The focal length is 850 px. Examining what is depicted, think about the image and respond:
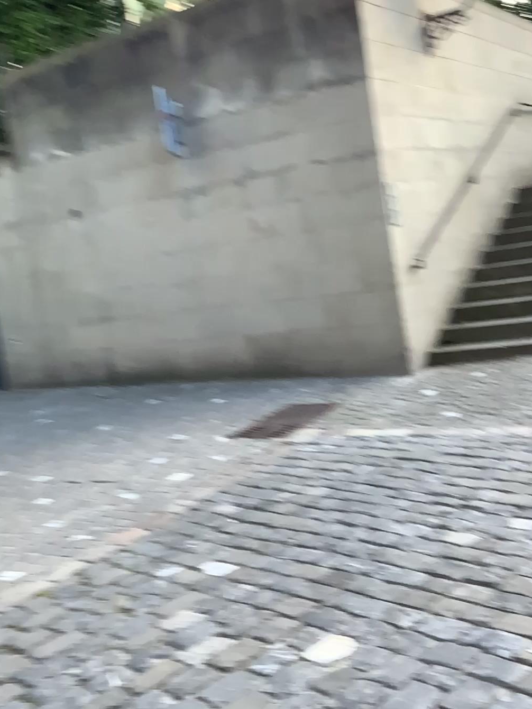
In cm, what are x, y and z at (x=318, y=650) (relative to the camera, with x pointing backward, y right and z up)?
(-267, 17, -95)

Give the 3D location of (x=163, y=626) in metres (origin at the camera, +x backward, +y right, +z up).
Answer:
(-3.06, -0.37, -0.99)

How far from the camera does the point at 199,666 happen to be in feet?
8.88

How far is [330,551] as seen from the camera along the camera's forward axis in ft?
11.6

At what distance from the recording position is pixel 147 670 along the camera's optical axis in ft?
8.99

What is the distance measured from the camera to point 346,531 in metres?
3.73

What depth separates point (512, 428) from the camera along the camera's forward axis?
4.91 m

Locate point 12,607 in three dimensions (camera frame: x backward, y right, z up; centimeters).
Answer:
(-352, -105, -105)

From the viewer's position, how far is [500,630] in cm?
257

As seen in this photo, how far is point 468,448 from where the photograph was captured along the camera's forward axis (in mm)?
4653

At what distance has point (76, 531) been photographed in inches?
173

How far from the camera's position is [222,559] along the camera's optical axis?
3670 mm
